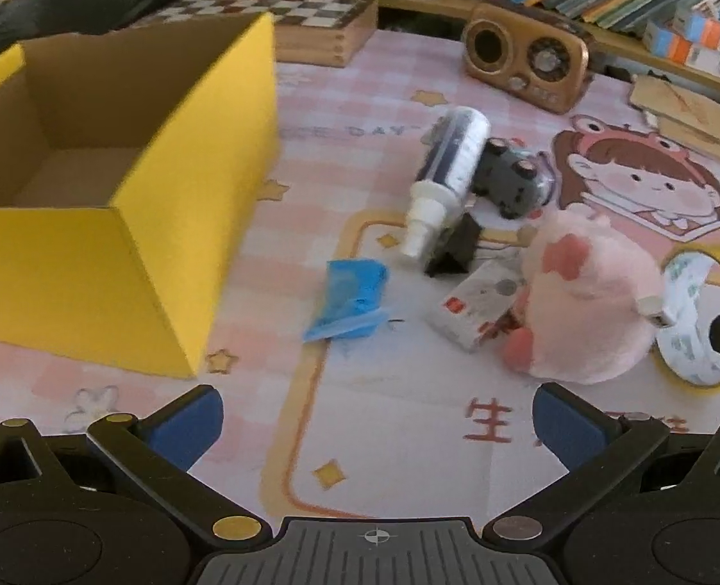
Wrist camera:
Estimate how far from the lens point 402,480 is. Report lengths in m. Answer in JSON.
=> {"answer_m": 0.210}
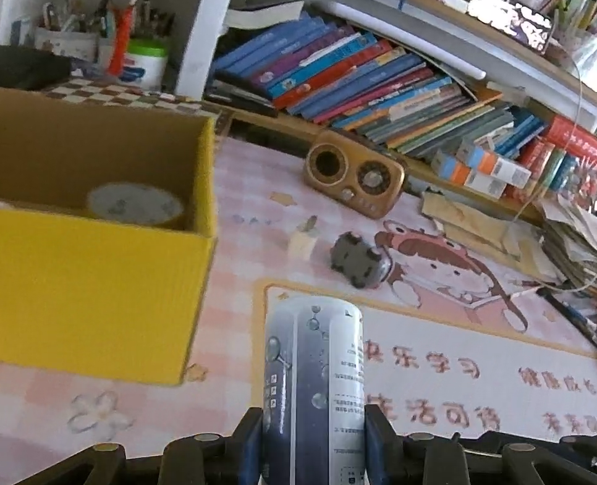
Estimate how far from the lens point 527,356 is. Report lengths in m. Answer in JSON.
=> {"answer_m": 0.469}
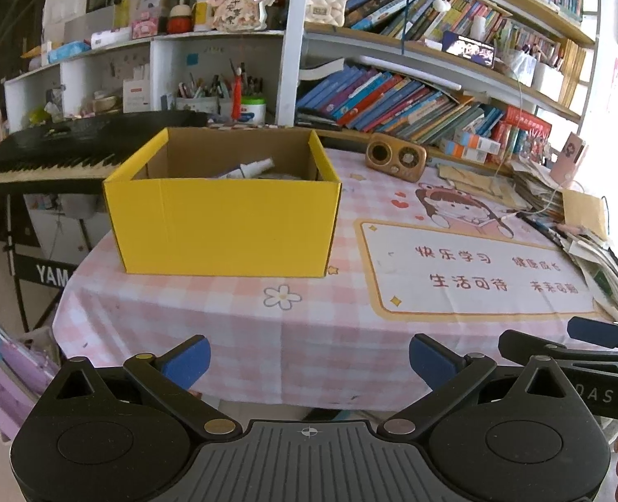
Estimate how far from the lens point 415,393 is. Report lengths in m. Answer in JSON.
=> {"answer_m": 0.373}
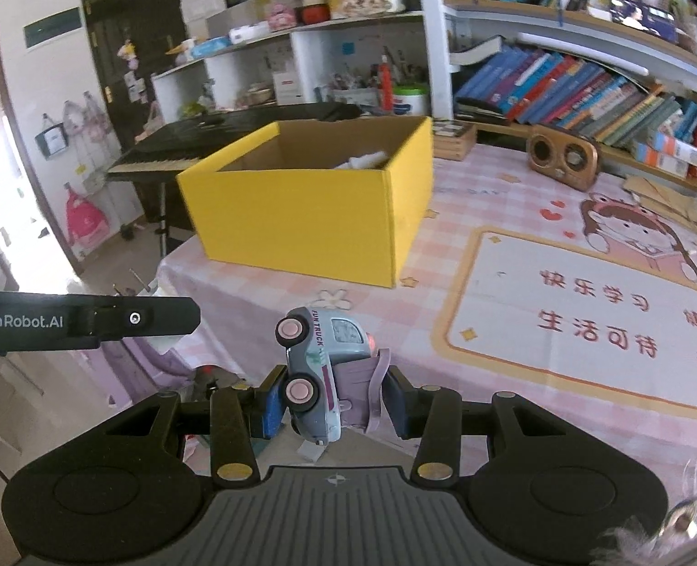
Estimate how far from the lens point 126,58 is. Report lengths in m. Answer in JSON.
=> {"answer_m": 1.343}
